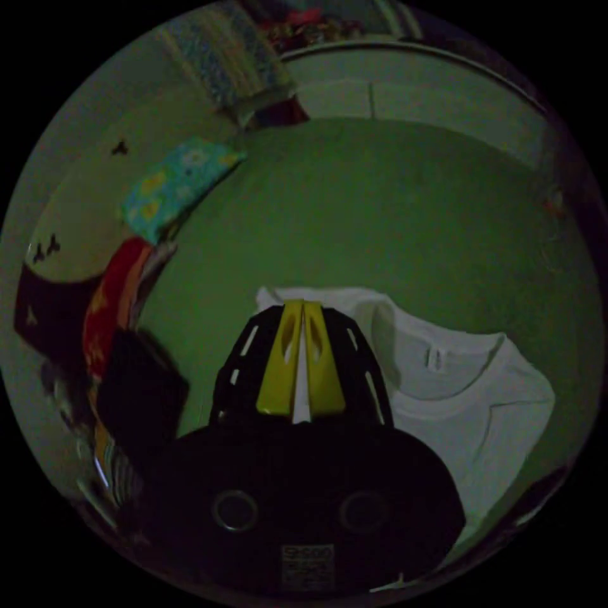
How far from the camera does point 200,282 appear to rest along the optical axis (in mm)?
466

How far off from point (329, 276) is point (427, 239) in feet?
0.797

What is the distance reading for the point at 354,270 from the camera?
13.56 inches

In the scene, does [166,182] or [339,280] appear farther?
[166,182]

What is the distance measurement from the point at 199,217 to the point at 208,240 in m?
0.222

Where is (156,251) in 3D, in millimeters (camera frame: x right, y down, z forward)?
(-636, -252, 580)

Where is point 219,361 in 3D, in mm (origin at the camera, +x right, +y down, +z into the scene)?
(-188, 111, 356)

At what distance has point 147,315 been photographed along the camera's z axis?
51.9 centimetres

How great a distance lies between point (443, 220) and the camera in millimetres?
328

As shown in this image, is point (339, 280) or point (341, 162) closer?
point (339, 280)

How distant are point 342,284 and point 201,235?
0.556m

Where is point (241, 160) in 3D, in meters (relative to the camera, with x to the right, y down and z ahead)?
(-0.348, -0.818, 0.738)

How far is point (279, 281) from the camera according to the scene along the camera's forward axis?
1.259 ft

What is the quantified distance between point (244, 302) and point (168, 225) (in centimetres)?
64.3

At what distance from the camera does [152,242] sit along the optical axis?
583 mm

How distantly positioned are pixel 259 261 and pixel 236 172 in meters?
0.680

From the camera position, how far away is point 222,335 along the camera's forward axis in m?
0.377

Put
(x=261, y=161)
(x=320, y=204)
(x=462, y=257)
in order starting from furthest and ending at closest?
(x=261, y=161)
(x=320, y=204)
(x=462, y=257)

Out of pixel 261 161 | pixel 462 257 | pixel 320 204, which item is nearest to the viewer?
pixel 462 257

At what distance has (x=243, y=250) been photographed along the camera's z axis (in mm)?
455

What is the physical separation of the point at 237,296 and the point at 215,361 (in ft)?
0.516

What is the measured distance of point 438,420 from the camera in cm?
20.2

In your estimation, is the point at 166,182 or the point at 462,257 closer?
the point at 462,257
